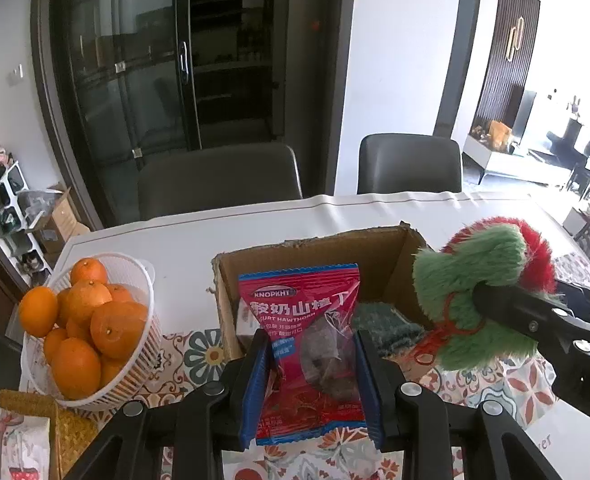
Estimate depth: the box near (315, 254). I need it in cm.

Around 30.7 centimeters.

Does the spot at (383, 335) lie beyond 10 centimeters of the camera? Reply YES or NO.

YES.

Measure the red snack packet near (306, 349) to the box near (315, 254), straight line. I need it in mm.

Around 206 millimeters.

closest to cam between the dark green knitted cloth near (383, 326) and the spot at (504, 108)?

The dark green knitted cloth near (383, 326).

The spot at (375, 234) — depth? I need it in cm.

Around 31.1 centimeters.

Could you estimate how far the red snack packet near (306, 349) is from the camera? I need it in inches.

Around 4.1 inches.

